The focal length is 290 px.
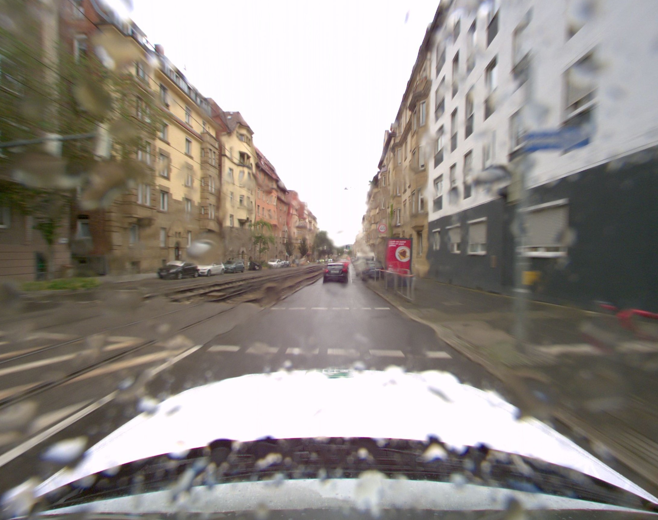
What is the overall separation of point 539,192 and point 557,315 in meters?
4.12

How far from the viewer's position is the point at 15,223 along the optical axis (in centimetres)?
1506

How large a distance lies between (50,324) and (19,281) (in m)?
9.84

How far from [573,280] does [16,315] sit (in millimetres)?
14159

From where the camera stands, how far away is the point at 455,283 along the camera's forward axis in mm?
15716

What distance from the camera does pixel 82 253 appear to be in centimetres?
2143

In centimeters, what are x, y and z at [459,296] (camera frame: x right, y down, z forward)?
(467, 128, 1061)

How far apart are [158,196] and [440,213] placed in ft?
78.7

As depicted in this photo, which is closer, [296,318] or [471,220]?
[296,318]

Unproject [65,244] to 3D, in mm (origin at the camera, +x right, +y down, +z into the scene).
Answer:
(-16176, -962, 17770)

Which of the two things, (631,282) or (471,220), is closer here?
(631,282)

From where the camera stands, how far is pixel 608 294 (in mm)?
6447

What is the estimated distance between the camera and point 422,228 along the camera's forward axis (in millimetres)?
22888

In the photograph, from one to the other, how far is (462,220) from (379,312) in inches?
357

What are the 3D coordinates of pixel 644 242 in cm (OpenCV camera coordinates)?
(596, -32, 565)

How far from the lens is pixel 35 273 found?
52.8 feet

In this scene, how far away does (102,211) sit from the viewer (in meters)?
21.2

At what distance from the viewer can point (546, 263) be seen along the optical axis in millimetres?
8495

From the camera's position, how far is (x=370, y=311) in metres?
8.56

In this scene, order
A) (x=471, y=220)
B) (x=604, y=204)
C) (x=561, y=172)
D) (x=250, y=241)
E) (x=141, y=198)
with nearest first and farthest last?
(x=604, y=204)
(x=561, y=172)
(x=471, y=220)
(x=141, y=198)
(x=250, y=241)

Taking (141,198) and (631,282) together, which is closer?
(631,282)

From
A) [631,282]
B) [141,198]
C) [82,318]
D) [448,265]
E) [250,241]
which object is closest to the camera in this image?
[631,282]

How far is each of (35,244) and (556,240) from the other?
78.4ft
